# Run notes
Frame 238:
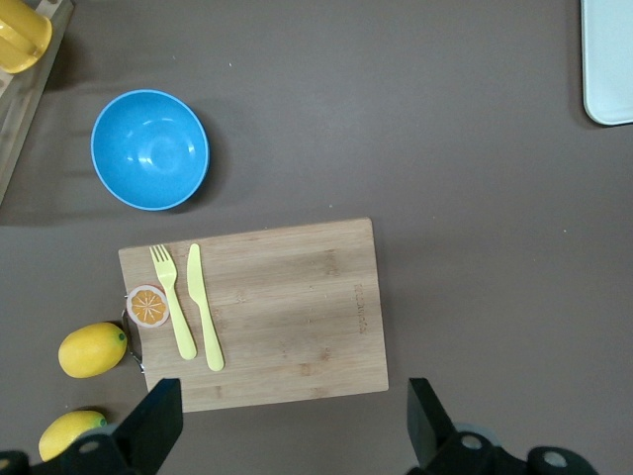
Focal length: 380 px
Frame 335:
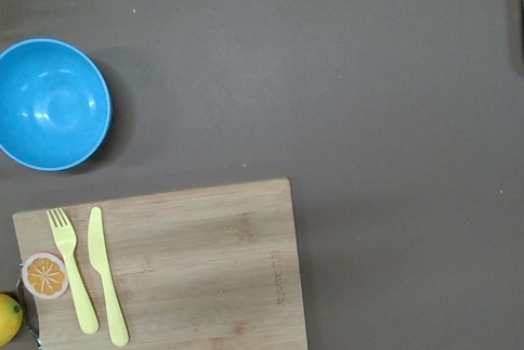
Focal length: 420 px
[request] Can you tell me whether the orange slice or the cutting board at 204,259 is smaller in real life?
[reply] The orange slice.
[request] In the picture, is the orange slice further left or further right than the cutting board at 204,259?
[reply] Left.
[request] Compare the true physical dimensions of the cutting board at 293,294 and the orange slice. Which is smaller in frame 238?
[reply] The orange slice.
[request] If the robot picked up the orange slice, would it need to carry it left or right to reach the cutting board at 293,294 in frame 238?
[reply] Right.
